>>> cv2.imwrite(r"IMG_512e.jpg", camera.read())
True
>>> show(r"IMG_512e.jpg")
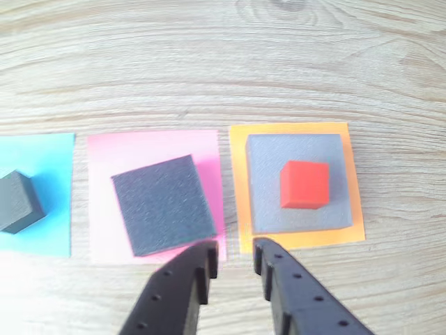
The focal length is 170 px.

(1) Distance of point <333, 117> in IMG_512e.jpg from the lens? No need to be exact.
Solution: The distance between the lens and point <333, 117> in IMG_512e.jpg is 0.26 m.
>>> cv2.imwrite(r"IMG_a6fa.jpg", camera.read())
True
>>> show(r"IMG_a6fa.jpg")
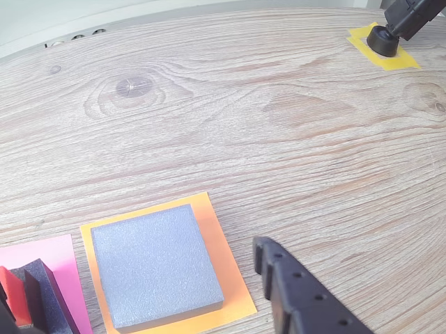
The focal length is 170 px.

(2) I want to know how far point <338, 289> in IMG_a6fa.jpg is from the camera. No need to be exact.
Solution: By my estimate, point <338, 289> in IMG_a6fa.jpg is 0.24 m from the camera.
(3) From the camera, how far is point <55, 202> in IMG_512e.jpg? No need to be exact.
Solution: Measured from the camera, point <55, 202> in IMG_512e.jpg is 0.22 m away.
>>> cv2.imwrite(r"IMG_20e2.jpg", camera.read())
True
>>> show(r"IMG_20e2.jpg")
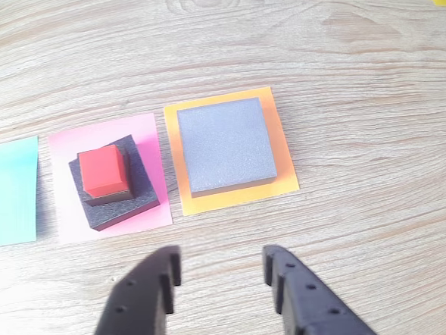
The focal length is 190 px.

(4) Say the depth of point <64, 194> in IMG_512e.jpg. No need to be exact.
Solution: The range from the camera to point <64, 194> in IMG_512e.jpg is 0.23 m.
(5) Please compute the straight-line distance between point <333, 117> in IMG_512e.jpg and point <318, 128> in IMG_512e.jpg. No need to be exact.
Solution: The distance from point <333, 117> in IMG_512e.jpg to point <318, 128> in IMG_512e.jpg is 0.03 m.
